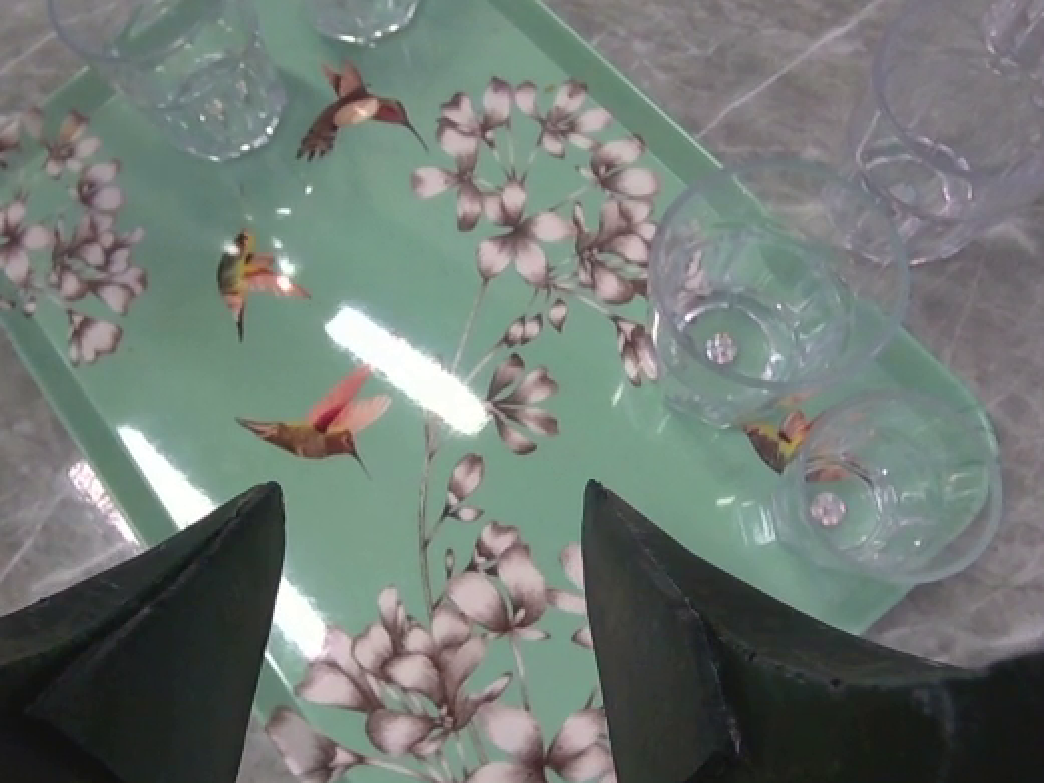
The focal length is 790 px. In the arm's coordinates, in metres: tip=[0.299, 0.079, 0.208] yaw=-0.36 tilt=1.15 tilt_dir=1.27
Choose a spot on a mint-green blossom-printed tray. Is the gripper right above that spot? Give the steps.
Mint-green blossom-printed tray: pixel (389, 307)
Going straight down, the gripper lands at: (510, 572)
Error right in the picture ≈ -0.055 m
Error up in the picture ≈ 0.123 m
Picture right, in the arm's axes = (cos(yaw), sin(yaw)) = (cos(-0.36), sin(-0.36)) = (0.936, -0.352)
Picture up, in the arm's axes = (-sin(yaw), cos(yaw)) = (0.352, 0.936)
Move = error right * picture right + error up * picture up = -0.055 * (0.936, -0.352) + 0.123 * (0.352, 0.936) = (-0.008, 0.134) m
Goal = tip + move = (0.299, 0.079) + (-0.008, 0.134) = (0.291, 0.213) m
Length of the move = sqrt((-0.008)^2 + 0.134^2) = 0.134 m
Lined up (within 0.02 m)? 0.134 >= 0.02, so no
